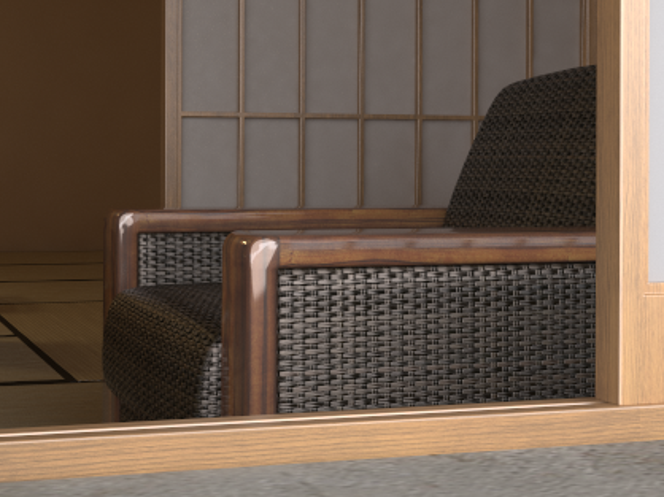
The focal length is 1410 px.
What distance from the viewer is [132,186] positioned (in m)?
8.82

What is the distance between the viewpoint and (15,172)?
8558 millimetres

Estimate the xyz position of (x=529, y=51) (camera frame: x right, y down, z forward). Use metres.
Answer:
(0.43, -0.43, 3.11)

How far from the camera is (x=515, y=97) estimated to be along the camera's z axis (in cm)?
250

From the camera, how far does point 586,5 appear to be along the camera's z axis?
3150 mm

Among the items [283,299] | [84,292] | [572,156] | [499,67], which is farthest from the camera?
[84,292]

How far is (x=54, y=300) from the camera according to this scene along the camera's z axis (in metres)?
5.84

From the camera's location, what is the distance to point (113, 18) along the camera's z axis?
8.71m

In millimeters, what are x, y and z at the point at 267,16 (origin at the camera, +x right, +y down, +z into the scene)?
(-144, -519, 3124)

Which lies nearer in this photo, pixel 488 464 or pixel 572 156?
pixel 488 464

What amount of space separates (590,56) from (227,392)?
1668 millimetres

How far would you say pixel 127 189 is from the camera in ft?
28.9

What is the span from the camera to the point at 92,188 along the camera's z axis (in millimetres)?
8740

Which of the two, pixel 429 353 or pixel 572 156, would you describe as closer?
pixel 429 353

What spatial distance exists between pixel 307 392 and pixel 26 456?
0.66m

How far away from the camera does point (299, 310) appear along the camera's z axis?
171 centimetres

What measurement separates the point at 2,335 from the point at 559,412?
372 centimetres

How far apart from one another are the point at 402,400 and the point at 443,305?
0.13m

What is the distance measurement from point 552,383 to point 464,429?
629 mm

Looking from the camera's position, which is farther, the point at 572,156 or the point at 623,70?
the point at 572,156

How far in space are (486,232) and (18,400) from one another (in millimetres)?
2014

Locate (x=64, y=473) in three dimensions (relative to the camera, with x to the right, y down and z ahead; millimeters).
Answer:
(-210, 176, 1108)

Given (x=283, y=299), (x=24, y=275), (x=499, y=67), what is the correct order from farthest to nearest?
(x=24, y=275) → (x=499, y=67) → (x=283, y=299)
